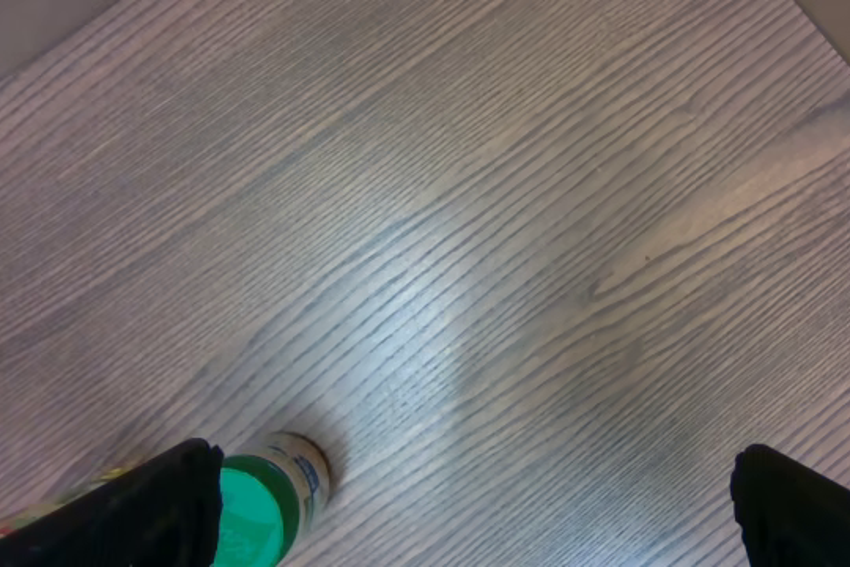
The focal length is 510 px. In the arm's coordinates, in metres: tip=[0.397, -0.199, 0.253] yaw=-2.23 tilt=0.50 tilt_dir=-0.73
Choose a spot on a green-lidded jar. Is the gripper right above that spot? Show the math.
Green-lidded jar: pixel (276, 474)
Going straight down, the gripper lands at: (476, 358)
Gap right in the image ~ -0.110 m
Gap up in the image ~ -0.057 m
Image right, in the arm's axes = (cos(yaw), sin(yaw)) = (cos(-2.23), sin(-2.23)) = (-0.612, -0.790)
Image up, in the arm's axes = (-sin(yaw), cos(yaw)) = (0.790, -0.612)
Move = gap right * image right + gap up * image up = -0.110 * (-0.612, -0.790) + (-0.057) * (0.790, -0.612) = (0.022, 0.122) m
New position = tip + move = (0.397, -0.199) + (0.022, 0.122) = (0.419, -0.077) m
Length of the move = sqrt(0.022**2 + 0.122**2) = 0.124 m
Lined up (within 0.02 m)? 0.124 >= 0.02, so no
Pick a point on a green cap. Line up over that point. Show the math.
Green cap: pixel (251, 529)
Going straight down, the gripper lands at: (476, 358)
Gap right in the image ~ -0.117 m
Gap up in the image ~ -0.082 m
Image right, in the arm's axes = (cos(yaw), sin(yaw)) = (cos(-2.23), sin(-2.23)) = (-0.612, -0.790)
Image up, in the arm's axes = (-sin(yaw), cos(yaw)) = (0.790, -0.612)
Move = gap right * image right + gap up * image up = -0.117 * (-0.612, -0.790) + (-0.082) * (0.790, -0.612) = (0.007, 0.143) m
New position = tip + move = (0.397, -0.199) + (0.007, 0.143) = (0.404, -0.056) m
Length of the move = sqrt(0.007**2 + 0.143**2) = 0.143 m
Lined up before the move (within 0.02 m)? 0.143 >= 0.02, so no
